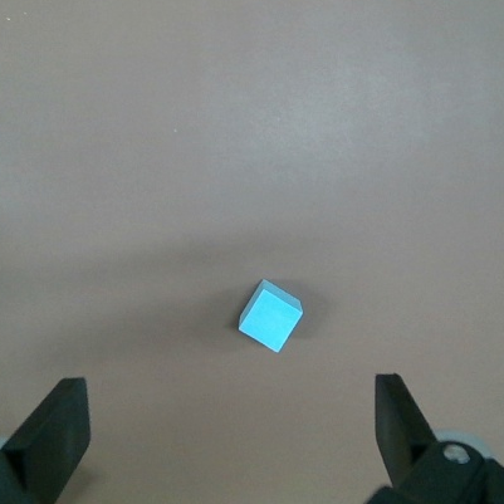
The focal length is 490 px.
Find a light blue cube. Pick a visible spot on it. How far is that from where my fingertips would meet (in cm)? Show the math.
Where the fingertips would meet: at (233, 381), depth ≈ 16.4 cm
Light blue cube: at (272, 314), depth ≈ 60.7 cm
Forward = object depth − fingertip depth = 60.7 − 16.4 = 44.3 cm
Right of the fingertips ≈ 1.9 cm
Down from the fingertips ≈ 7.8 cm
Distance = √(forward² + right² + down²) = √(44.3² + 1.9² + 7.8²) = 45.0 cm
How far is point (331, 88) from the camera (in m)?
0.645
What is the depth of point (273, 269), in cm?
66.1
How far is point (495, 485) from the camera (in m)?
0.099
